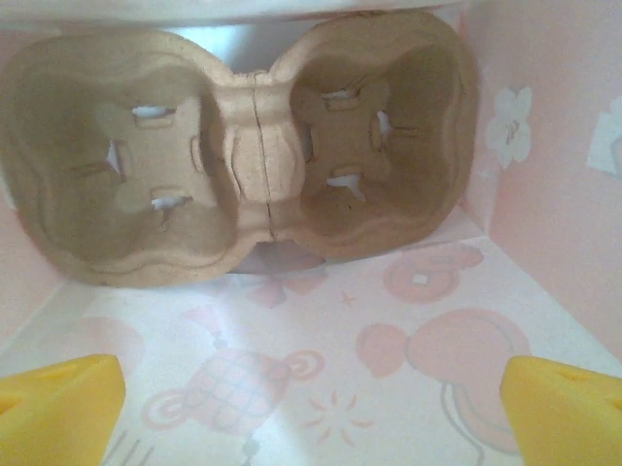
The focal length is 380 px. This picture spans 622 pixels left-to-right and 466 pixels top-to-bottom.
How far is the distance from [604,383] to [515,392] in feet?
0.061

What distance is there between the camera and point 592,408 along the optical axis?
0.219ft

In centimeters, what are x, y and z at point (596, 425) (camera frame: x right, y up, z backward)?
(5.0, -3.3, -6.5)

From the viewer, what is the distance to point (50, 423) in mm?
70

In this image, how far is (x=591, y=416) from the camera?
2.60 inches

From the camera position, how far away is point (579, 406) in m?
0.069

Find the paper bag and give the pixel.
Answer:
[543,194]

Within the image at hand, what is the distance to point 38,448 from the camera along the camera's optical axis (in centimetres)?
6.7

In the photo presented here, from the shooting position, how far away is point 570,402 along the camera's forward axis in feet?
0.232

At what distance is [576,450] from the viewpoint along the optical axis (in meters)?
0.070

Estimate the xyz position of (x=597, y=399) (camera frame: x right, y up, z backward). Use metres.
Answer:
(0.053, -0.030, -0.069)

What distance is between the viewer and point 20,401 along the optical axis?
0.069m
